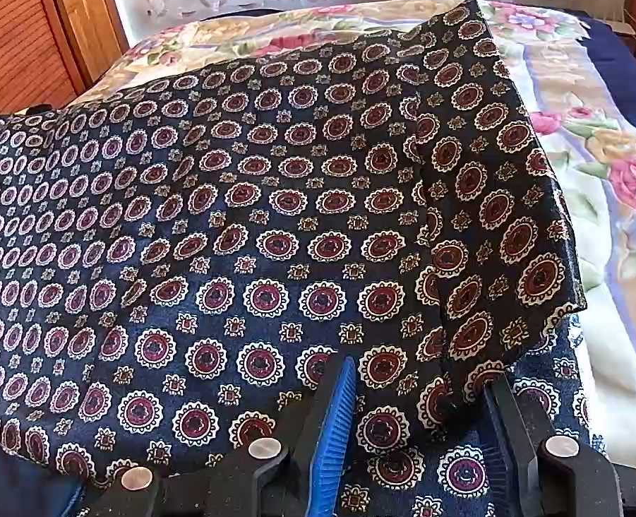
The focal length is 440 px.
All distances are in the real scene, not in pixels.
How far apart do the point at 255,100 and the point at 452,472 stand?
0.562ft

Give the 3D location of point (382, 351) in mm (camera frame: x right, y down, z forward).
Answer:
(17, 25, 118)

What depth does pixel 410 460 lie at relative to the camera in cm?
10.0

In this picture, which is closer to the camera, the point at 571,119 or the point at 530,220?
the point at 530,220

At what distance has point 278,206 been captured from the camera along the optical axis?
6.15 inches

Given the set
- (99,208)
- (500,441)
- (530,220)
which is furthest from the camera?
(99,208)

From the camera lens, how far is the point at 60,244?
17.8 cm

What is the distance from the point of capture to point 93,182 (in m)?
0.196

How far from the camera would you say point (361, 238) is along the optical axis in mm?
142

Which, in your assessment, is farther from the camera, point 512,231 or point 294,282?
point 294,282

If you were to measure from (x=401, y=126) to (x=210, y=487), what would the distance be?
0.139 metres

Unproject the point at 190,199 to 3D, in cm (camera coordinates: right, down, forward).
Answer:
(-5.0, -2.2, 16.8)

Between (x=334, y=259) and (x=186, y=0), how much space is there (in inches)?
88.03

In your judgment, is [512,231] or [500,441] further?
[512,231]

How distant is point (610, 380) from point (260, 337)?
14.82 inches

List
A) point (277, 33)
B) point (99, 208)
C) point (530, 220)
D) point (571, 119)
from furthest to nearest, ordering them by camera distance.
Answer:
1. point (277, 33)
2. point (571, 119)
3. point (99, 208)
4. point (530, 220)

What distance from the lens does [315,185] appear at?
0.162 metres

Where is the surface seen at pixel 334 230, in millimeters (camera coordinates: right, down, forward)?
(5, -9, 147)

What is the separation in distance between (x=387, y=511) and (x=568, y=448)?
0.048m

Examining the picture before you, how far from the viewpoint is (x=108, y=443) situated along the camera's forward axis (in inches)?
4.38

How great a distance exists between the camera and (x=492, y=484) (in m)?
0.082

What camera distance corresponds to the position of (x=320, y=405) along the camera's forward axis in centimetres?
9.0

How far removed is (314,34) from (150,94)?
96.0 cm
